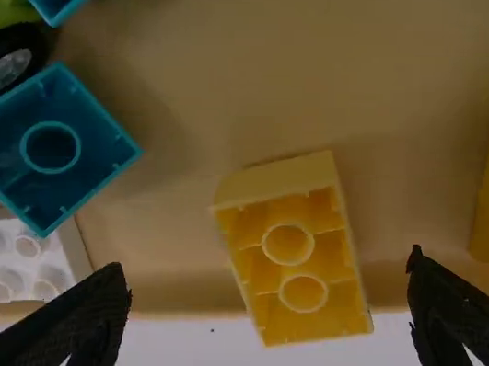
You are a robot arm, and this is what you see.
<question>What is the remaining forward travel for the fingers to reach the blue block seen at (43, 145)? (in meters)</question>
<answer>0.012 meters.</answer>
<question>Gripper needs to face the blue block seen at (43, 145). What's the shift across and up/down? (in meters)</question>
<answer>Left: 0.057 meters, then up: 0.034 meters.</answer>
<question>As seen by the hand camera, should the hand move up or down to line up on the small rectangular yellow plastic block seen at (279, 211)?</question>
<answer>Up.</answer>
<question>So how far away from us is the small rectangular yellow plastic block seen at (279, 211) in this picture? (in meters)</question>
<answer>0.090 meters.</answer>
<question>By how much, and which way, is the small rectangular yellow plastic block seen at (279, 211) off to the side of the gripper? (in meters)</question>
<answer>Right: 0.003 meters.</answer>
